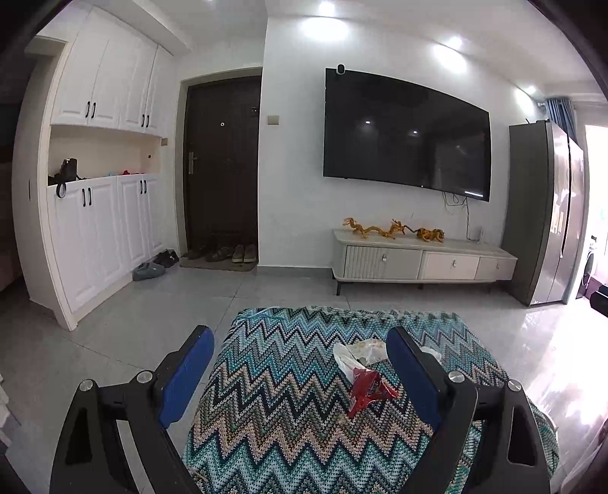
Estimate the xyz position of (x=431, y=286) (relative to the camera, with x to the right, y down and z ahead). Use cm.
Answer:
(111.8, 18.3, 177.6)

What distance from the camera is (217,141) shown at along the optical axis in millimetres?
2107

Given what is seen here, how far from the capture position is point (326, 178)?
1.632 meters

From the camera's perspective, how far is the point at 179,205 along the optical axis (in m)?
2.235

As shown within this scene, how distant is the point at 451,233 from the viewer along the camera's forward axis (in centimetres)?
175.4

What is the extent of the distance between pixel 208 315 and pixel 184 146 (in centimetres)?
191.1

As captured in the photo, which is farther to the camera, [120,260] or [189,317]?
[120,260]

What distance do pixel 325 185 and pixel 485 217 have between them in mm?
1590

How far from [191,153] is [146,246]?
1.105m

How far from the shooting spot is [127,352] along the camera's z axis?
943 mm

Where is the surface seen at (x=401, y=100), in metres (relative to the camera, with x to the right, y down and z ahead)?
(0.775, -1.255, 1.335)

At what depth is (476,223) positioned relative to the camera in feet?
5.597

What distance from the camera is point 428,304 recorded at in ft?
4.968

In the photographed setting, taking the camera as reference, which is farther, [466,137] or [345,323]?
[466,137]

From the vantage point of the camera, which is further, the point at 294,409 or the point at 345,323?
the point at 345,323

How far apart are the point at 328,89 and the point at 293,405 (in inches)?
71.52

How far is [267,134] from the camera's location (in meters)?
1.552

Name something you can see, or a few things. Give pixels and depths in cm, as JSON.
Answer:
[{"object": "zigzag blanket", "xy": [273, 402], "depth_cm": 31.7}]
